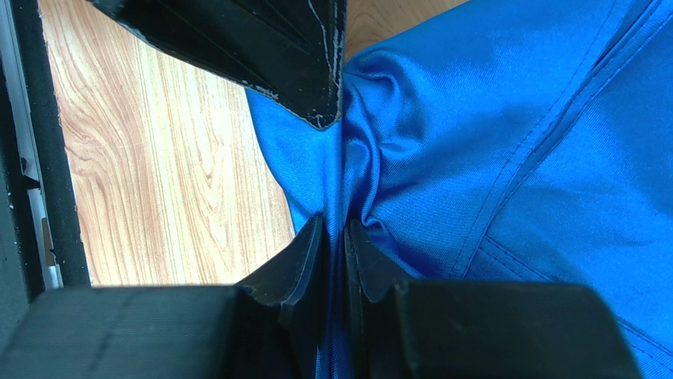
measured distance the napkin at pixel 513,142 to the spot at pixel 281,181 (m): 0.100
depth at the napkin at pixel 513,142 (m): 0.140
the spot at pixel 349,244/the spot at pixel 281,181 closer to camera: spot at pixel 349,244
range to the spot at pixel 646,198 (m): 0.134
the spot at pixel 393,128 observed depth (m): 0.145
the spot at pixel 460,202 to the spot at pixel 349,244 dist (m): 0.060
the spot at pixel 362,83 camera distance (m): 0.145
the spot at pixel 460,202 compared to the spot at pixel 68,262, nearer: spot at pixel 460,202
